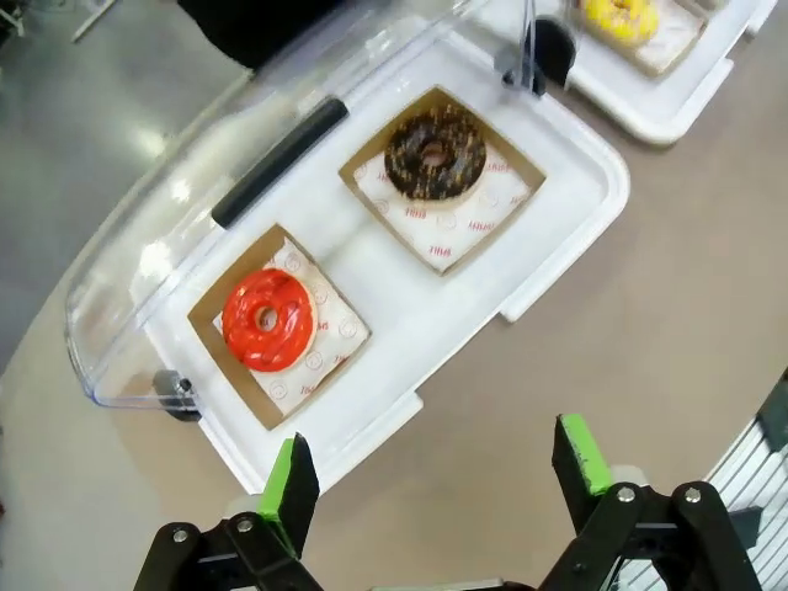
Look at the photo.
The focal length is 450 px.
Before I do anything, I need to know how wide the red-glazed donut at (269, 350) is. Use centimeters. 8.8
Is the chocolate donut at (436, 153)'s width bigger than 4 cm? yes
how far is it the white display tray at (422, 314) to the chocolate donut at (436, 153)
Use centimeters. 14.5
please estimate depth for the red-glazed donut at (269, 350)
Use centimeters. 37.7
